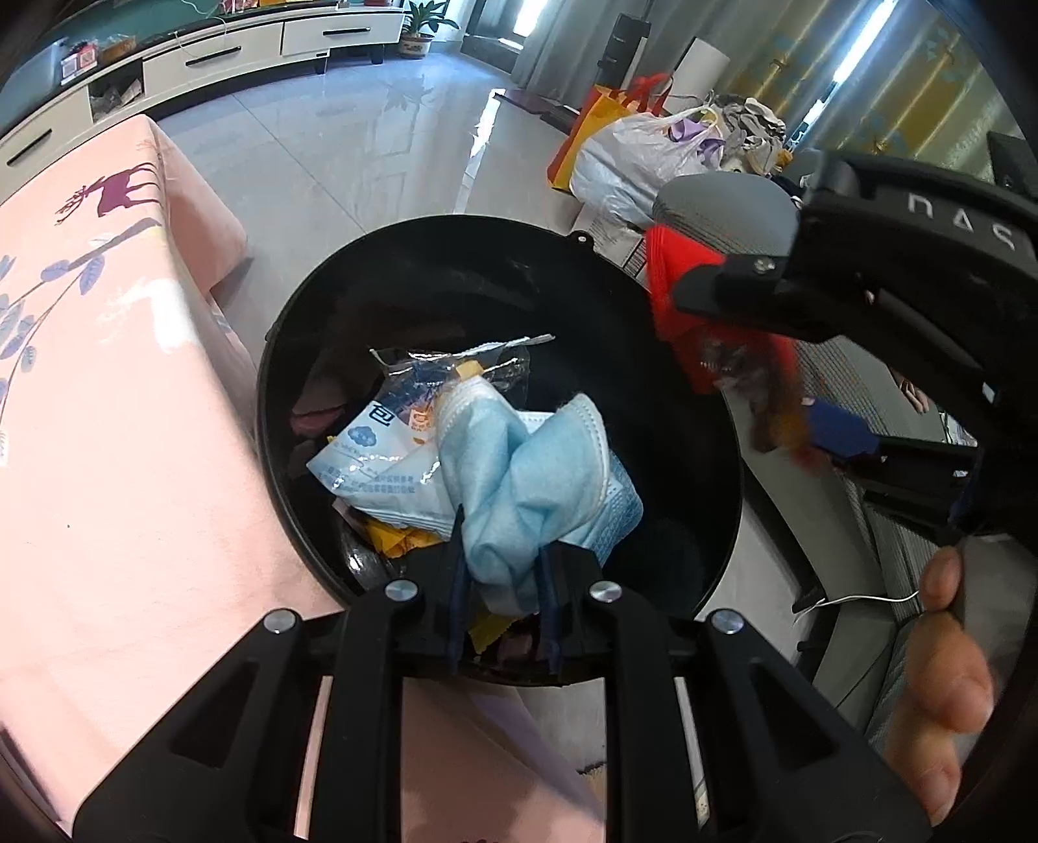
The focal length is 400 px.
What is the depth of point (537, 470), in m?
0.099
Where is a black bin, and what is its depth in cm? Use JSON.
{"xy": [434, 282], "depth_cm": 20.1}
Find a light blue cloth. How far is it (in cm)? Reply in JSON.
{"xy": [527, 490], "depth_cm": 9.6}
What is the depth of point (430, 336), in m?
0.215
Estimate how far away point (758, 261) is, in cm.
7.8
